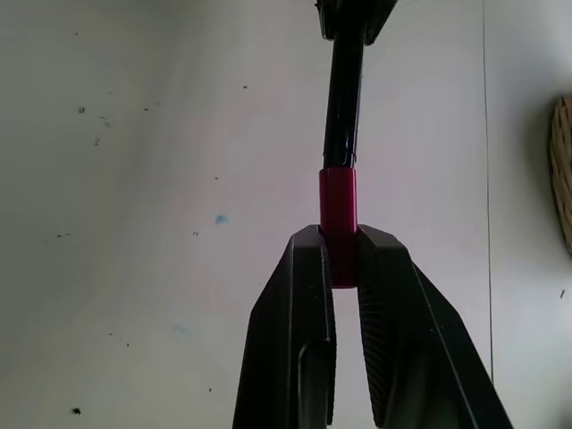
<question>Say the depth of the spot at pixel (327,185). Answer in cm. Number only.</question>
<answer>10</answer>
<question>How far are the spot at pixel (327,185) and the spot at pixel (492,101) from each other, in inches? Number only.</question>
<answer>10</answer>
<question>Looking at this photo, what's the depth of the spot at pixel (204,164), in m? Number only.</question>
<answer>0.13</answer>
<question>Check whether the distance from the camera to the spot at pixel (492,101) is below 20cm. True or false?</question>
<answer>False.</answer>
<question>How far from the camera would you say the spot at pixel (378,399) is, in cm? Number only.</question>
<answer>7</answer>
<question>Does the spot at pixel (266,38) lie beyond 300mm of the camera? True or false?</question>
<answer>False.</answer>
